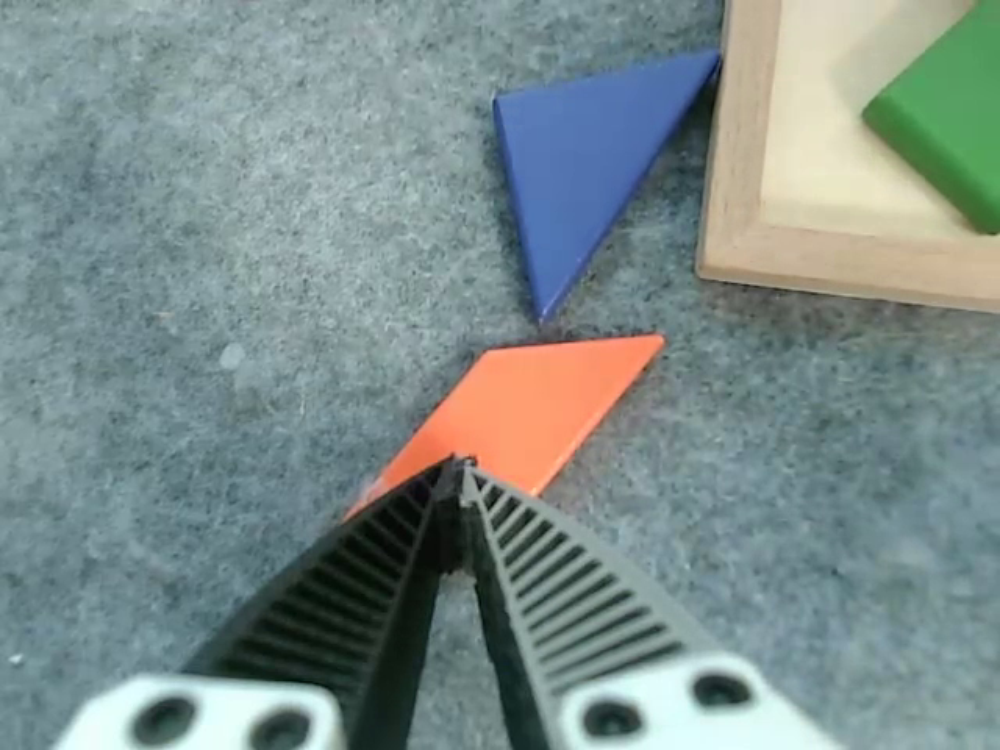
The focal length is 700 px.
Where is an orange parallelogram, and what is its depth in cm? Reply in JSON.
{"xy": [522, 410], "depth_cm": 13.2}
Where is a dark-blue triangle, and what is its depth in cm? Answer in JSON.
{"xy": [582, 141], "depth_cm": 14.0}
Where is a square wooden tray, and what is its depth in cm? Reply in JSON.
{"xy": [814, 207], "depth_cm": 13.9}
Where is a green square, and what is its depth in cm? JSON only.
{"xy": [935, 113], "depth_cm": 13.1}
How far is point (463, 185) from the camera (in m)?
0.15
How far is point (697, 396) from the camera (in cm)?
13.8
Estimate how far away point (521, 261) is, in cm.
14.6
